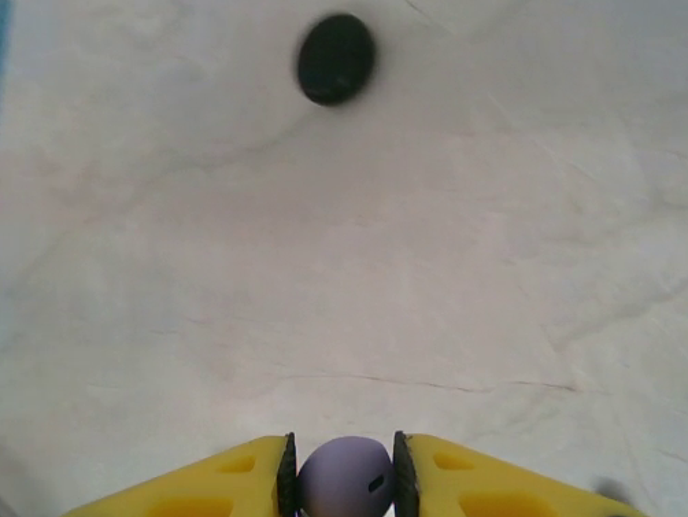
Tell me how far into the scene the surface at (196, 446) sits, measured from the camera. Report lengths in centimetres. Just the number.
35.8
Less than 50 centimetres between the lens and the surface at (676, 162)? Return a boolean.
true
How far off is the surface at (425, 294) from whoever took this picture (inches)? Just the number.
10.4
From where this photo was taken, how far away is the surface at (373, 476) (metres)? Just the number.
0.088
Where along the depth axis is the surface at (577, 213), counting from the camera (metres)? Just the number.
0.225
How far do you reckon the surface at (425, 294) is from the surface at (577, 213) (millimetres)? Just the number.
79
